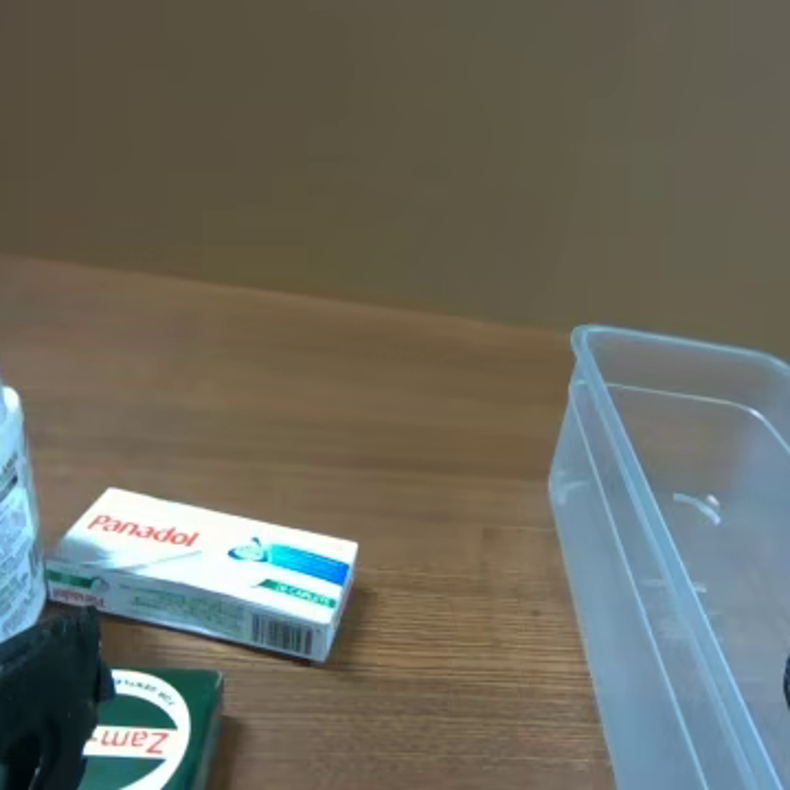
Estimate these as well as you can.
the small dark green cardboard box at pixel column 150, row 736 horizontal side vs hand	Left.
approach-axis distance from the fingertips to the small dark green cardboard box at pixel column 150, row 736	84mm.
